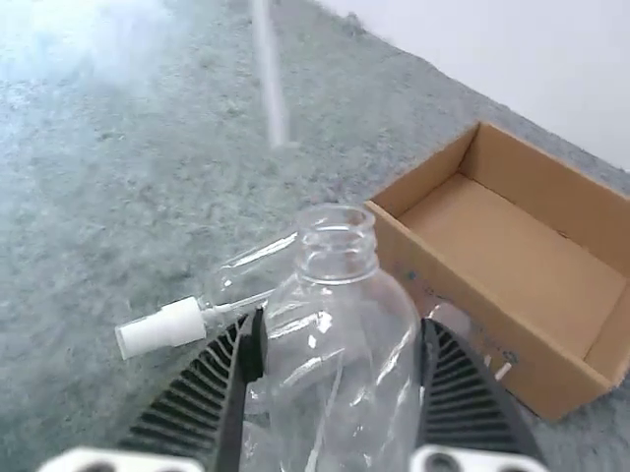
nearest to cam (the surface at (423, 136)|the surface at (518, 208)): The surface at (518, 208)
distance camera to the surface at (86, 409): 212 mm
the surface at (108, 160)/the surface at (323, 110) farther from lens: The surface at (323, 110)
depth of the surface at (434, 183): 344 mm
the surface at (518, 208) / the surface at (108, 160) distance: 313 mm
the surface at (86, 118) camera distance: 352 mm
